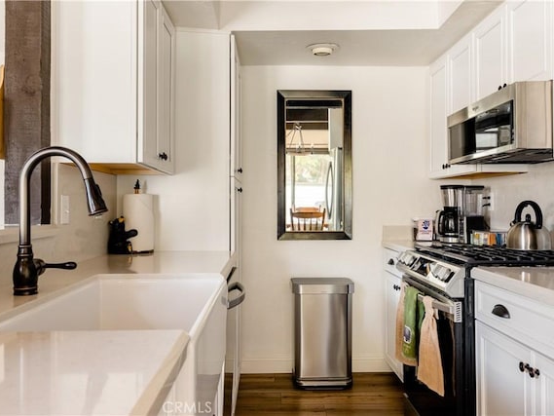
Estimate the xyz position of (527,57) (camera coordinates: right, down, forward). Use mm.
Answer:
(1175, -704, 1872)

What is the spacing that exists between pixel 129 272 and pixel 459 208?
7.46 feet

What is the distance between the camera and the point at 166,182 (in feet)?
7.69

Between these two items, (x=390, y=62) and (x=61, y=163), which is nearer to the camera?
(x=61, y=163)

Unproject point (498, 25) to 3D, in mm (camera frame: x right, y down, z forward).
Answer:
(1168, -962, 2104)

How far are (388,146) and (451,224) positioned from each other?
2.45 feet

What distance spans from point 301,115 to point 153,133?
142 centimetres

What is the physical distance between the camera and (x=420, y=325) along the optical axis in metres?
2.11

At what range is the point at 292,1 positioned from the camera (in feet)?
7.97

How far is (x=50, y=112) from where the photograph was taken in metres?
1.67

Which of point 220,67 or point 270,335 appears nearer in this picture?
point 220,67

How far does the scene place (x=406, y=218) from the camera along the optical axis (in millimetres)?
3058

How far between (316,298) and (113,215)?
4.70 feet

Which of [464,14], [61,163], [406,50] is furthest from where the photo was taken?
[406,50]

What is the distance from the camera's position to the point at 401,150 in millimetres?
3071

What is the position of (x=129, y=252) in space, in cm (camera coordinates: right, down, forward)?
(-82, 25, 219)

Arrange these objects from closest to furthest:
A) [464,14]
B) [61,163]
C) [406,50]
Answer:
[61,163] → [464,14] → [406,50]

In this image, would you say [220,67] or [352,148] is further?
[352,148]

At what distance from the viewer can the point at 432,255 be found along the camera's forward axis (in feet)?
7.00

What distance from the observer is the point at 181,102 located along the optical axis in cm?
235

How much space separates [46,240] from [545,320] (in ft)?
5.96

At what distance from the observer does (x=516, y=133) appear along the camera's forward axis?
177cm

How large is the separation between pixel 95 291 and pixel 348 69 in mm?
2434
